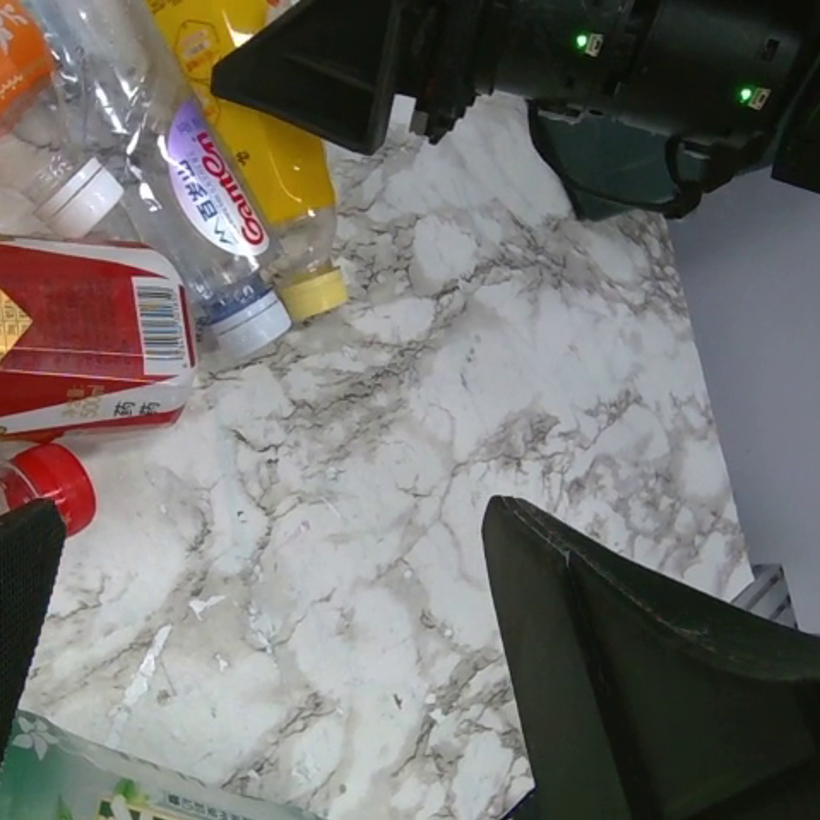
**After a horizontal mirror of the image, is the red cap near (45, 475) found to the left or right of the yellow bottle near (276, 153)?**
right

**Which would be the incorrect pick if the instruction was 'take the one on the right in this view', the yellow bottle near (276, 153) or the red cap near (45, 475)?**
the red cap

